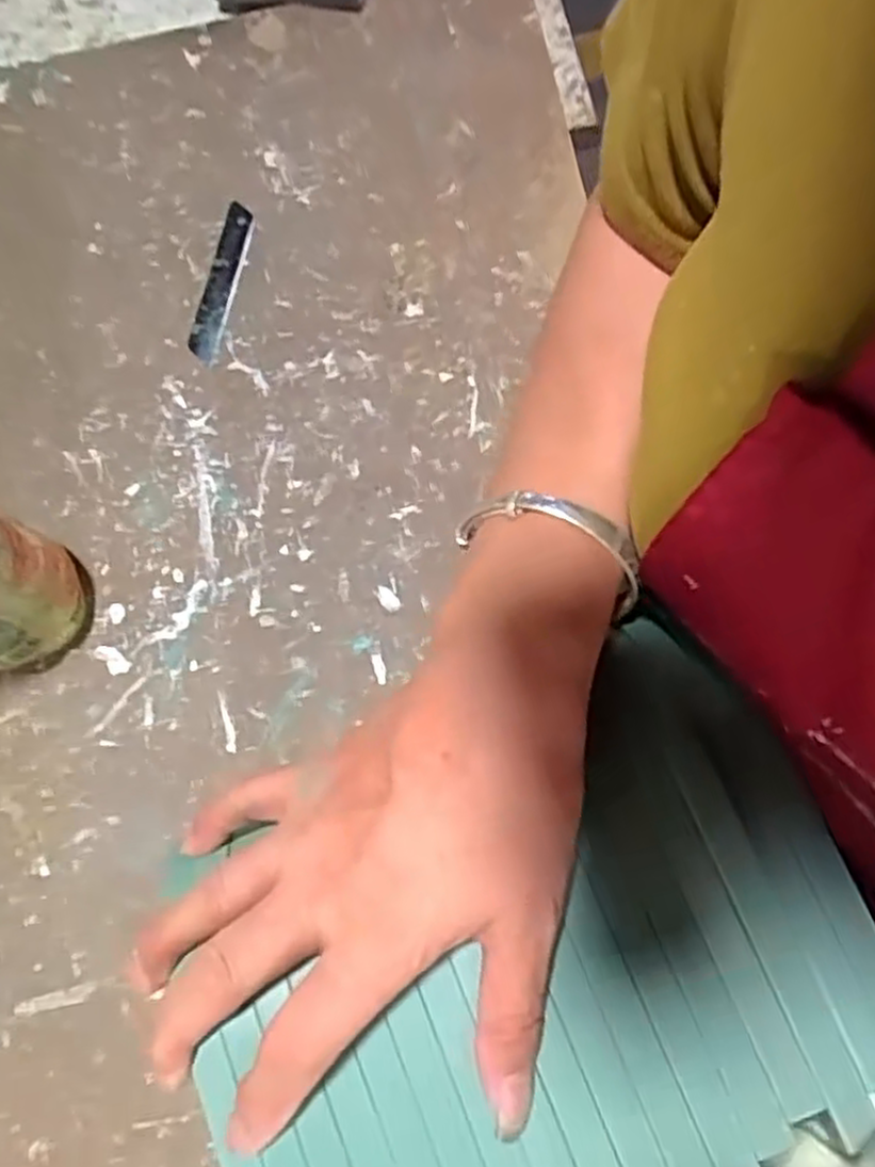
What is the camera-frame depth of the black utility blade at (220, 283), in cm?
47.1
